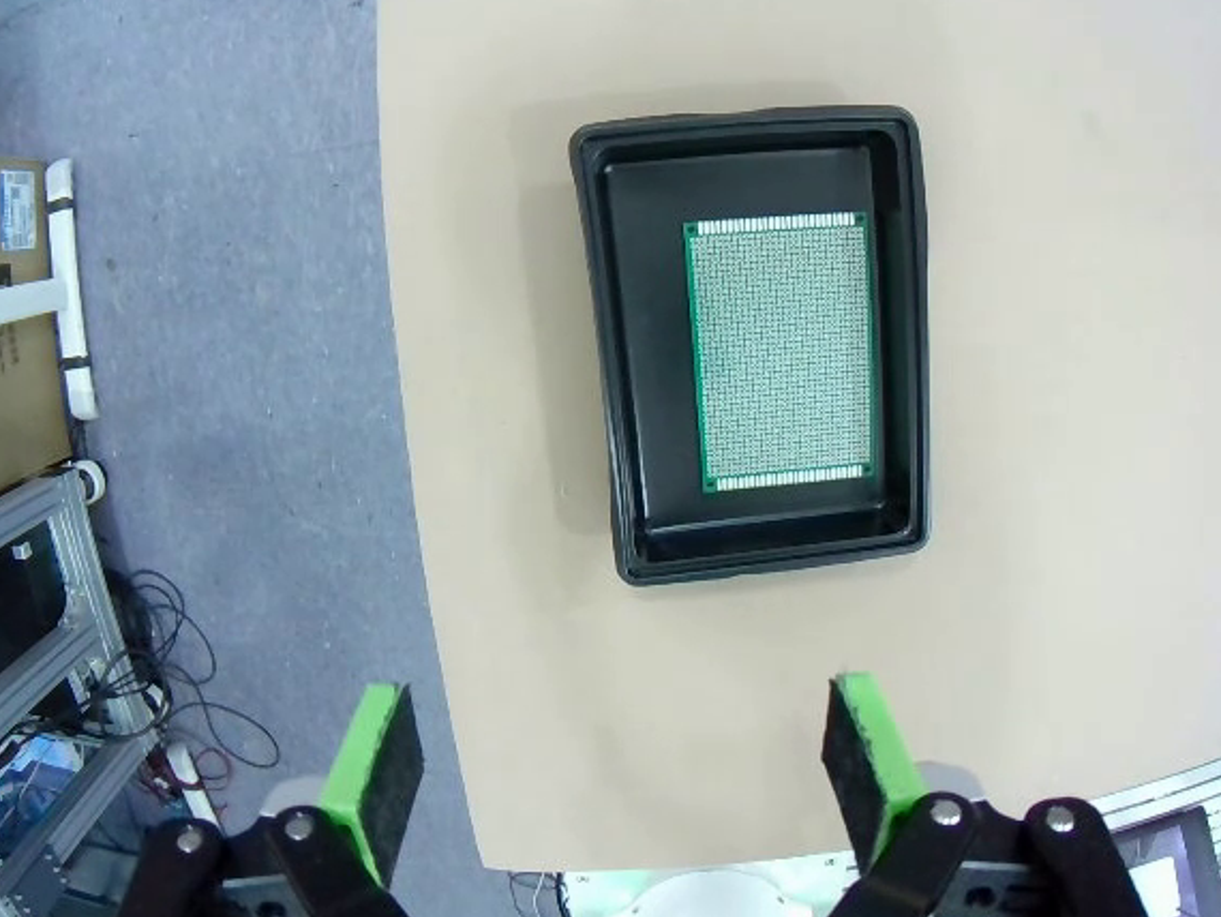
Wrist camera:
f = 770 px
the perforated BCB at (782, 352) camera depth (metres) = 0.329
grip width for the perforated BCB at (782, 352) (metres) = 0.080
physical length of the perforated BCB at (782, 352) (metres) = 0.118
